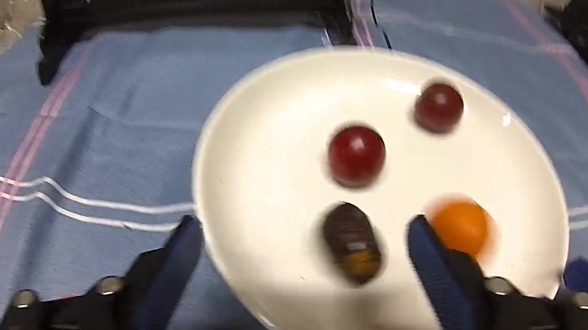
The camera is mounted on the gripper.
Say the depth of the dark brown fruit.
0.155 m

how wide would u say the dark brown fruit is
0.025 m

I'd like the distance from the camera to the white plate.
0.227 m

